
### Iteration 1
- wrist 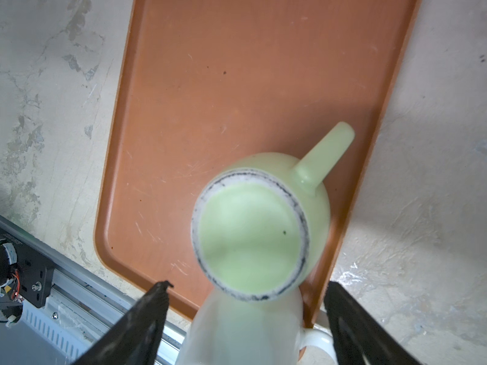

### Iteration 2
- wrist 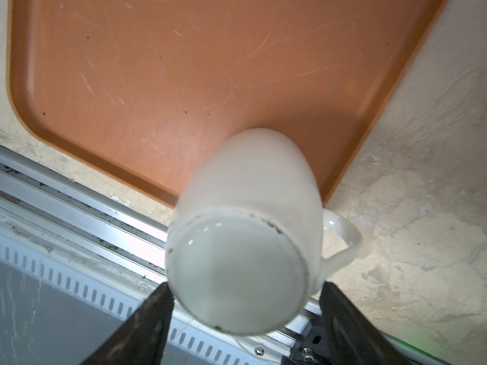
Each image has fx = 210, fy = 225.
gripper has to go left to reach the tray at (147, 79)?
yes
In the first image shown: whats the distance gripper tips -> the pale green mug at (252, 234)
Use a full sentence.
The pale green mug at (252, 234) lies roughly 2.8 cm from the fingertips.
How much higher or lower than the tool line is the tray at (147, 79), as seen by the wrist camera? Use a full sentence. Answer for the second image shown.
The vertical component of the tray at (147, 79)'s offset from the gripper axis, in the wrist image, is 8.1 cm up.
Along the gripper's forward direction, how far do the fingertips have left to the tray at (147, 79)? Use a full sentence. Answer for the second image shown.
Depth-wise, along the approach, the tray at (147, 79) lies in front of the fingers by 11.4 cm.
